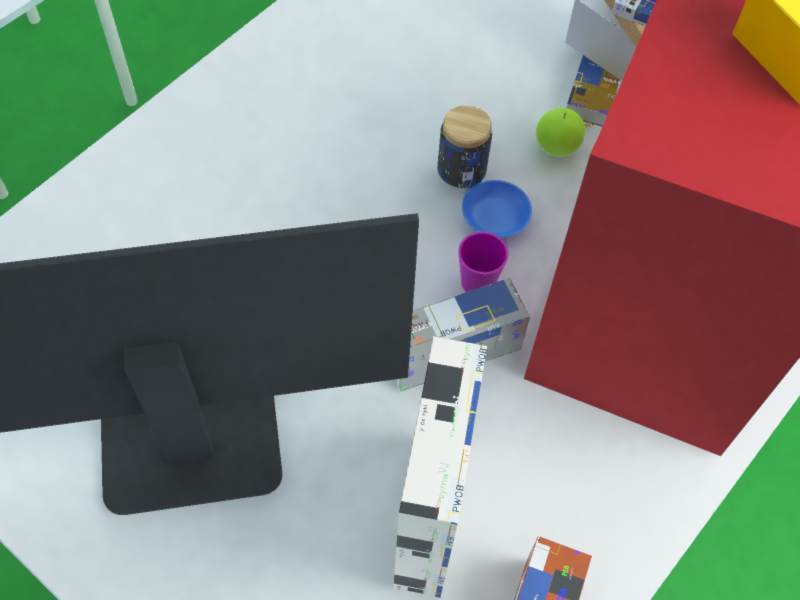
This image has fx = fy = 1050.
- length the jar please
- Around 0.12 metres
- I want the one farther from the camera, the jar or the monitor.
- The jar
- Tell me the distance between the camera and the box at (468, 322).
- Around 1.32 metres
- Could you tell me whether the jar would fit into a gap 0.03 metres wide? Return a boolean.
- False
- What's the minimum gripper opening that fits around the cup?
- Around 0.07 metres
